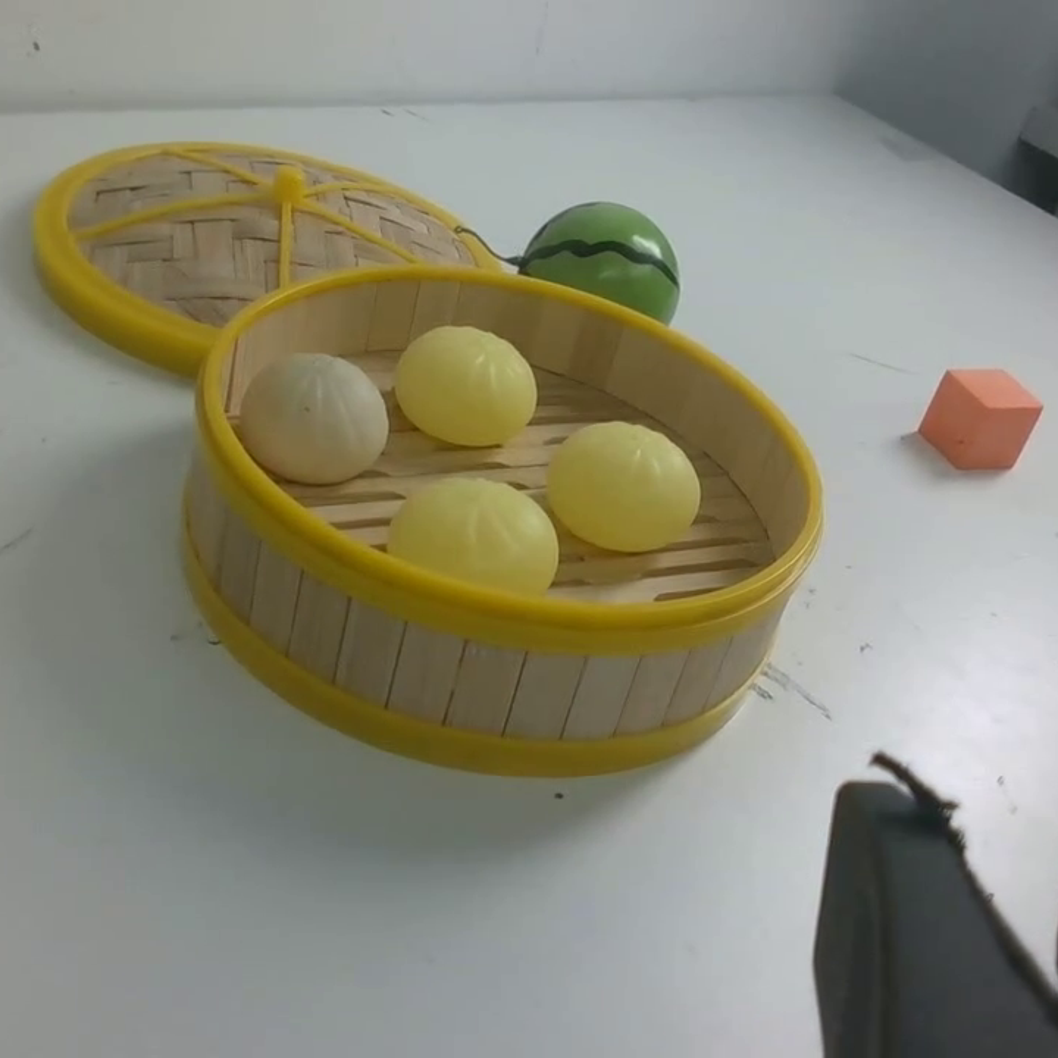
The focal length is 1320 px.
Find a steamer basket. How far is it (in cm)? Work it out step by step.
Position in the image: (578, 681)
Edge pixels: (198, 443), (785, 603)
Size in pixels = √((785 - 198)² + (603 - 443)²) = 608 px
Actual size ≈ 18.8 cm
Distance from the camera = focal length × actual size / size in pixels = 1320 × 18.8 / 608 = 40.8 cm
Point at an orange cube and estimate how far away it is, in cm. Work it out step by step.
Position in the image: (983, 409)
Edge pixels: (955, 466), (1004, 371)
Size in pixels = √((1004 - 955)² + (466 - 371)²) = 107 px
Actual size ≈ 5.1 cm
Distance from the camera = focal length × actual size / size in pixels = 1320 × 5.1 / 107 = 62.9 cm
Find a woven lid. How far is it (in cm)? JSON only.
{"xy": [180, 225], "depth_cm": 58.0}
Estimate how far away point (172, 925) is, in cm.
34.1
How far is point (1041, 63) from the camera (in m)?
1.265
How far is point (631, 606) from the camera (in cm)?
37.8
